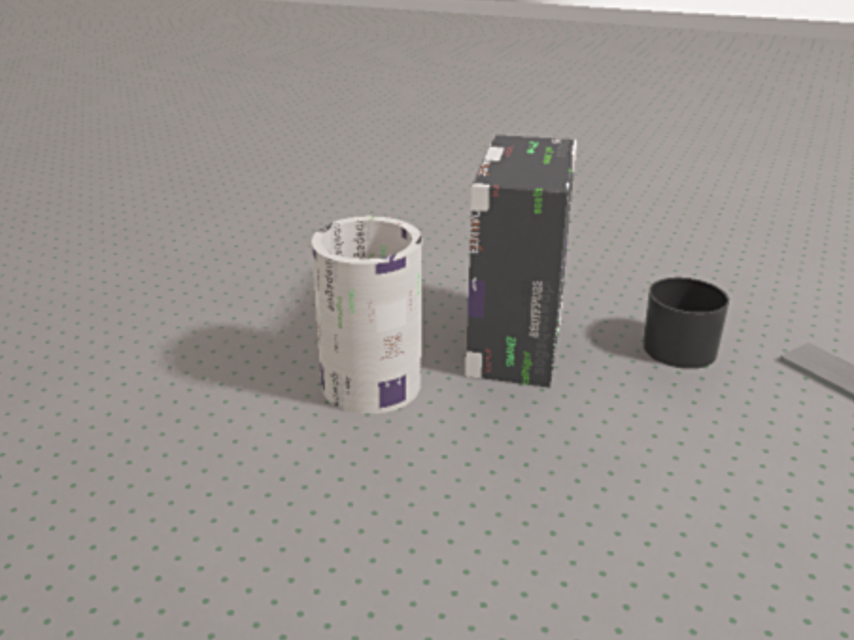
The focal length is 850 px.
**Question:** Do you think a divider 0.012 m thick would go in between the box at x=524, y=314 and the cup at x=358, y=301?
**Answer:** Yep

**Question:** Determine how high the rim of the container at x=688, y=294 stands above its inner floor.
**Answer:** ~0.029 m

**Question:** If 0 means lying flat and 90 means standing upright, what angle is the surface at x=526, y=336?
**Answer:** ~90°

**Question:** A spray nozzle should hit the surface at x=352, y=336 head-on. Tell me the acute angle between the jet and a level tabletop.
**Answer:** ~0°

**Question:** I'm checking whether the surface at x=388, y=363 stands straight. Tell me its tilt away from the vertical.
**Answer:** ~1°

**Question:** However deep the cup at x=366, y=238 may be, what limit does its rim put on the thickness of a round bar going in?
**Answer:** ~0.042 m

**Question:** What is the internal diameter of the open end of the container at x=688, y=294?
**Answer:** ~0.036 m

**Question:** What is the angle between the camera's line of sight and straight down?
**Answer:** ~59°

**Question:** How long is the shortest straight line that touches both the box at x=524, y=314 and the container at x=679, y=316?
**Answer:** ~0.043 m

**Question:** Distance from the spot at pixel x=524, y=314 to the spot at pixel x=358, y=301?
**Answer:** ~0.084 m

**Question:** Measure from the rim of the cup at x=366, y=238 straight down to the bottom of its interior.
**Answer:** ~0.076 m

